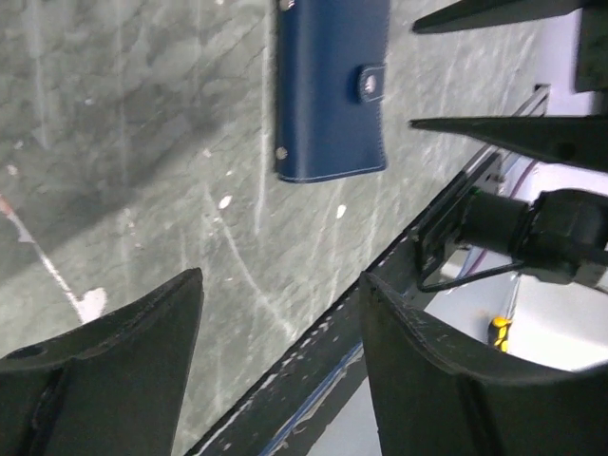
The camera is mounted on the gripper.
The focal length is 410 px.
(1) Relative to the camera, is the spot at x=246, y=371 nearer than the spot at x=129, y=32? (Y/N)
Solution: N.
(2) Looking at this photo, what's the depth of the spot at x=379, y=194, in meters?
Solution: Approx. 0.333 metres.
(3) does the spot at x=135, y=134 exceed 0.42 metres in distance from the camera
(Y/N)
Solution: N.
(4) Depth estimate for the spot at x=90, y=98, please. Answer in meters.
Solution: Approx. 0.152 metres.
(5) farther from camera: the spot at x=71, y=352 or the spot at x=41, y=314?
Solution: The spot at x=41, y=314.
